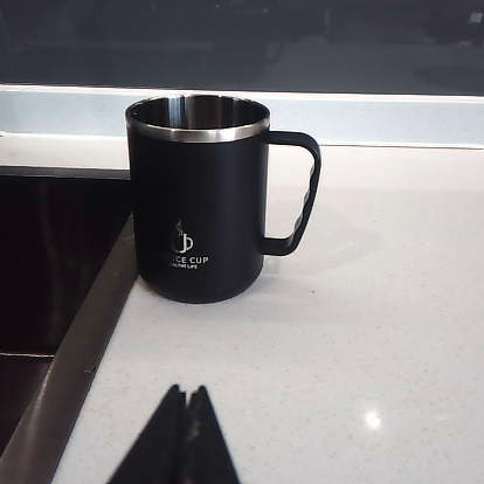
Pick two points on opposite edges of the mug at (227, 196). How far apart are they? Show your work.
Real size ≈ 12.5 cm
Edge pixels: (220, 94), (235, 296)
Size in pixels = sqrt((235 - 220)^2 + (296 - 94)^2) = 203 px
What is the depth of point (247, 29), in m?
0.576
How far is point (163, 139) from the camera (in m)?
0.262
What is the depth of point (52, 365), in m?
0.269
